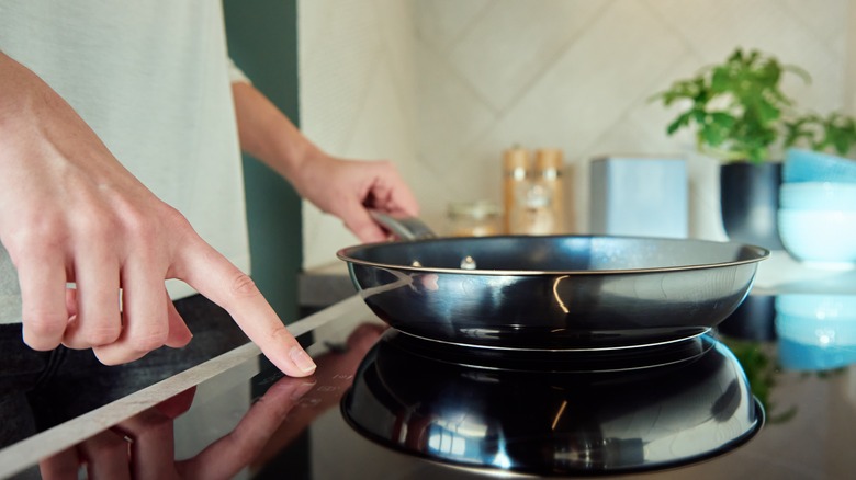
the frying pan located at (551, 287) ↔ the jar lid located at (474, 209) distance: 2.7 ft.
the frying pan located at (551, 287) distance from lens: 2.2 ft.
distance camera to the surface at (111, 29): 2.9 ft.
